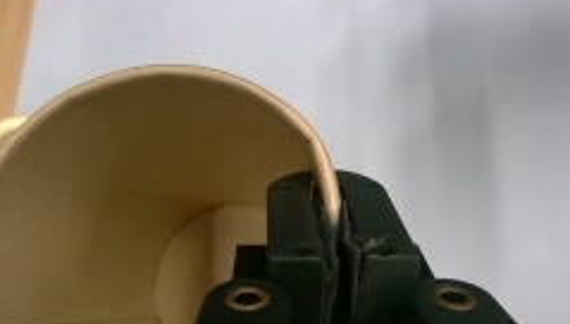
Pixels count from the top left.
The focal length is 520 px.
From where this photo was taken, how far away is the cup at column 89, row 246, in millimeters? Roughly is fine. Roughly 163 millimetres from the viewpoint.
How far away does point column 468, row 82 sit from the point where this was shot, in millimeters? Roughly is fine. About 427 millimetres from the camera.
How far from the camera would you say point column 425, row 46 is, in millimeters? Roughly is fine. Its depth is about 442 millimetres.
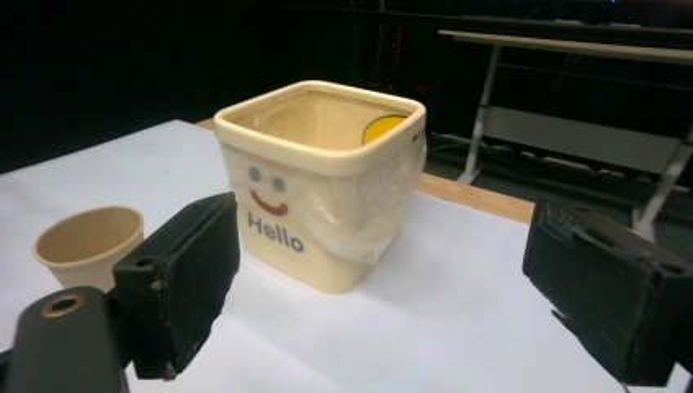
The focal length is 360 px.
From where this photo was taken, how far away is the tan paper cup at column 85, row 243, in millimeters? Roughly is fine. Roughly 296 millimetres from the viewpoint.
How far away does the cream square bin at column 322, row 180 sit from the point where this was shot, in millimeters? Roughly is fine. About 265 millimetres from the camera.
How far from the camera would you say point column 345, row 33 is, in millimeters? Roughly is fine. Its depth is about 1871 millimetres.
